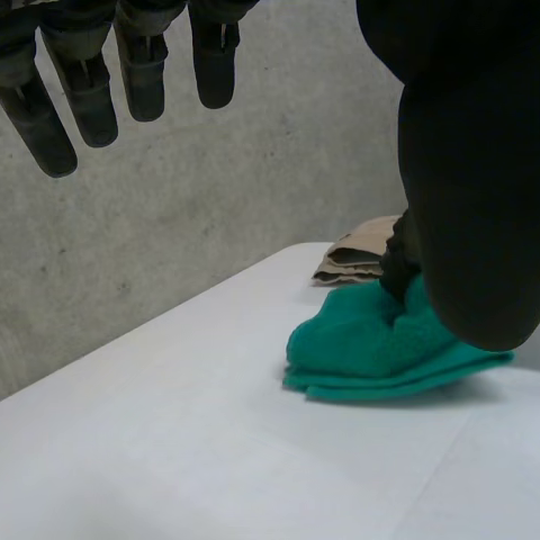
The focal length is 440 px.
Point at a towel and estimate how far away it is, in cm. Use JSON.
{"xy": [369, 348], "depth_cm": 40.9}
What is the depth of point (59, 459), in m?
0.447
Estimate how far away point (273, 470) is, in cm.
35.5
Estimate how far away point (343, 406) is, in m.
0.409
